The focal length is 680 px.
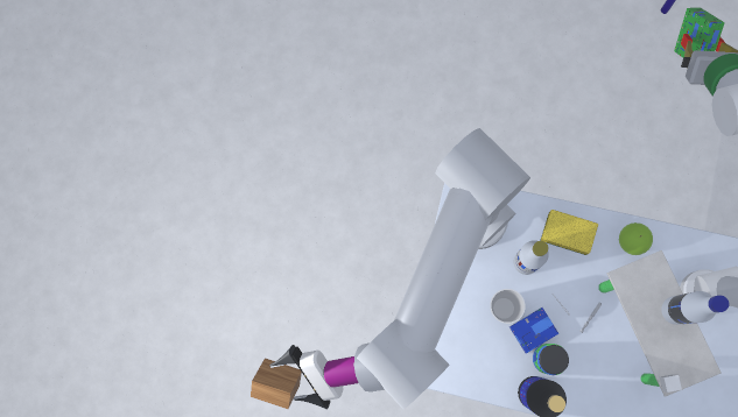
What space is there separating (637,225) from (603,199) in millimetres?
846

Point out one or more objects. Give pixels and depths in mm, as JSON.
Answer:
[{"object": "sponge", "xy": [569, 232], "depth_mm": 1547}, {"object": "bottle", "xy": [531, 256], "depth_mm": 1409}, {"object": "jar", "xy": [550, 359], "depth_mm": 1436}]

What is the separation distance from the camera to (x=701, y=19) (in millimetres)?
1240

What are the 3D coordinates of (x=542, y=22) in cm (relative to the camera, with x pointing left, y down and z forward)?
(-63.2, -67.6, 248.2)

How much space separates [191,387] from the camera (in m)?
2.35

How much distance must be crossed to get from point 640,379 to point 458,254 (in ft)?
2.34

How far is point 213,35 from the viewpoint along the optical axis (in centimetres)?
260.0

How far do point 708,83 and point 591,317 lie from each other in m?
0.62

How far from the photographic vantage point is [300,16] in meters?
2.58

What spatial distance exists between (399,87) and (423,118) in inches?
5.73

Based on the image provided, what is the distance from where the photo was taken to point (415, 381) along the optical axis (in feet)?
3.48

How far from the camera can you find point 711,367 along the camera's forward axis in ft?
4.50

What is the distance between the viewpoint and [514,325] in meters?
1.53

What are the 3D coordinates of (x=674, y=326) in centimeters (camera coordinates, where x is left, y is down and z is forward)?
(-64.1, 24.8, 139.4)

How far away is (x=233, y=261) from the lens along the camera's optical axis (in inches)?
95.29
